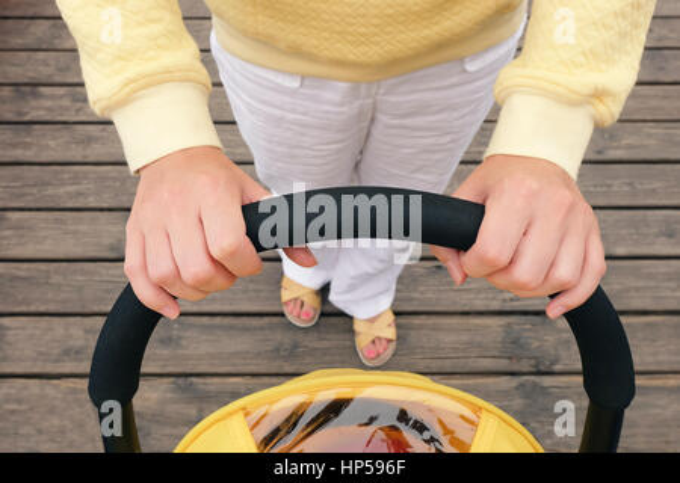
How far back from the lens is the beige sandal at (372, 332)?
Maybe 159.6cm.
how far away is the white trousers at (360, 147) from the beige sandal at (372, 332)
Looks like 54.3cm.
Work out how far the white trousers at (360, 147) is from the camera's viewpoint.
About 114.6cm from the camera.
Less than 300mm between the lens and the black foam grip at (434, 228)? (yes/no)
no
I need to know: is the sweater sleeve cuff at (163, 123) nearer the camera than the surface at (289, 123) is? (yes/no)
yes
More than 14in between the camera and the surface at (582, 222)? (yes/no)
yes
